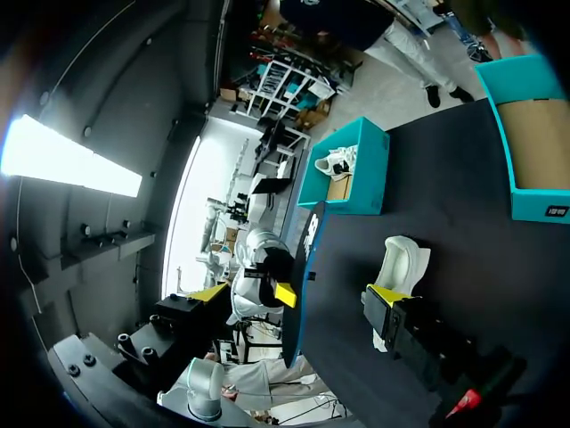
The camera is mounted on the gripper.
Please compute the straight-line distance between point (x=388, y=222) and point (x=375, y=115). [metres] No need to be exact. approx 2.0 m
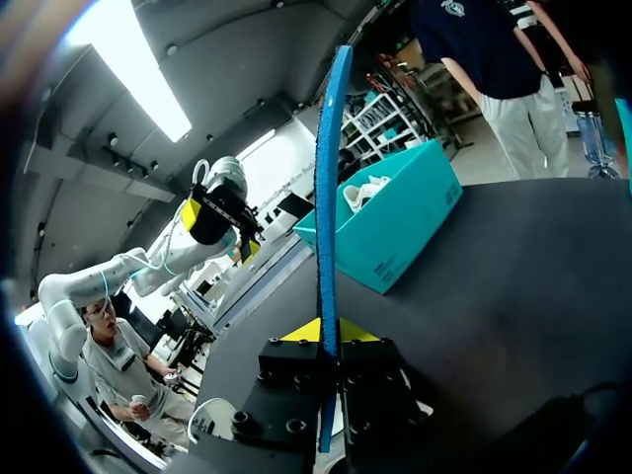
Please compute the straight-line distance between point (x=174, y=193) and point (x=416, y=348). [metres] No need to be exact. approx 5.2 m
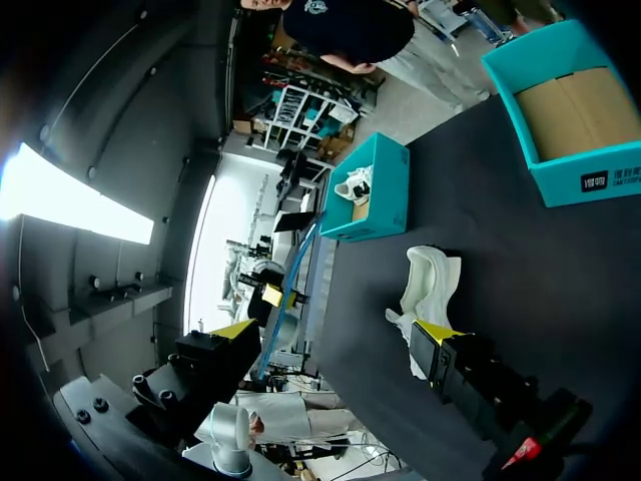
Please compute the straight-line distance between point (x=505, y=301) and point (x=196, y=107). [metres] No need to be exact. approx 4.9 m
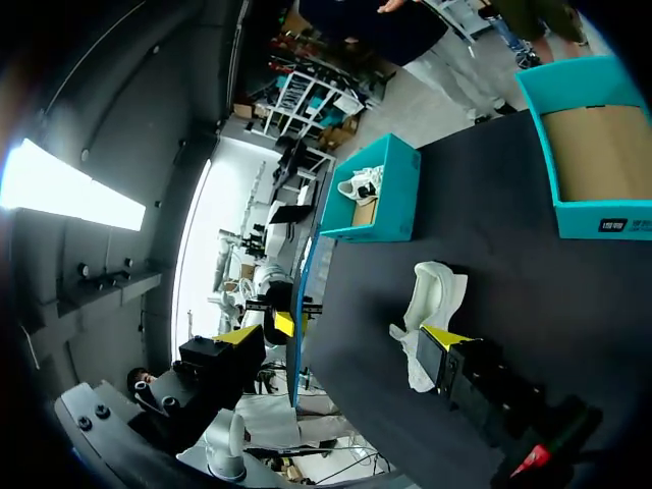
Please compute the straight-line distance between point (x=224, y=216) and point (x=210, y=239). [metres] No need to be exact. approx 0.6 m
